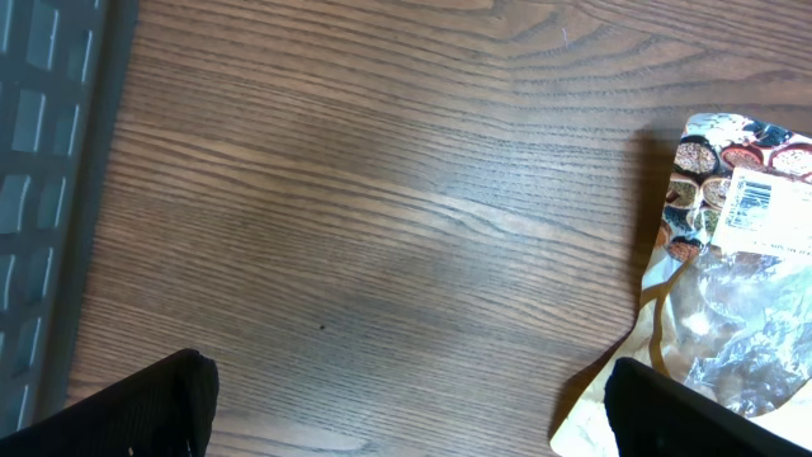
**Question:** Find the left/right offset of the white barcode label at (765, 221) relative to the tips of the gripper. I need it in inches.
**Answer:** Right 7 in

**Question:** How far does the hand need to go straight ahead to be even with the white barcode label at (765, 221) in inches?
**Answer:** Roughly 5 in

